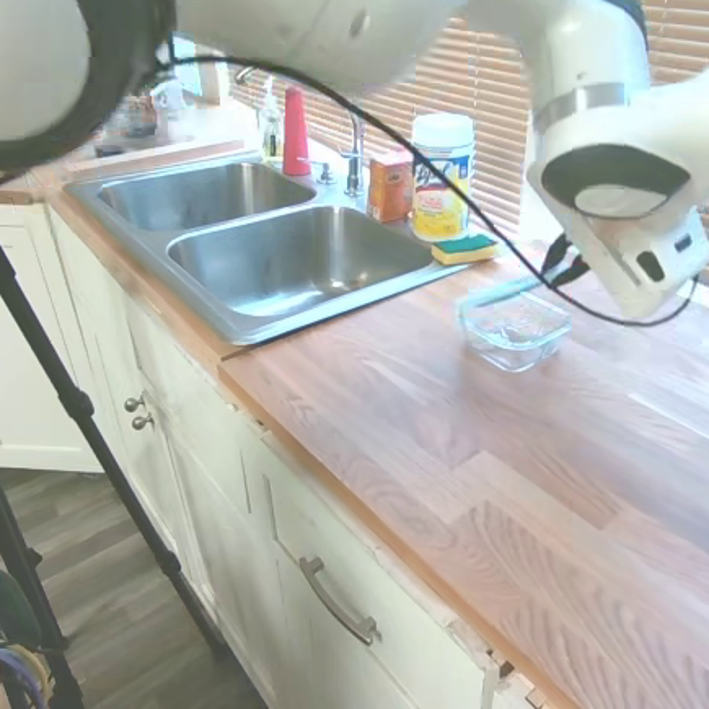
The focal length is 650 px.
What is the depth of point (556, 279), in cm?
73.8
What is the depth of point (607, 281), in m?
0.657
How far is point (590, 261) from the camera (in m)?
0.663
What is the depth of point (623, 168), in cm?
45.2
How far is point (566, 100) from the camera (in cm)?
46.9
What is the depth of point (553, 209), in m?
0.674
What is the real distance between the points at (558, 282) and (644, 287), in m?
0.132
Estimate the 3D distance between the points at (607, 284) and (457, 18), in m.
0.379
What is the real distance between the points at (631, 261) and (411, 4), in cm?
36.3
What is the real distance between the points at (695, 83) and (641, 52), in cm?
5.5
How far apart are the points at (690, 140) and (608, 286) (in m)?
0.225
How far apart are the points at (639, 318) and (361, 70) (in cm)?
41.8
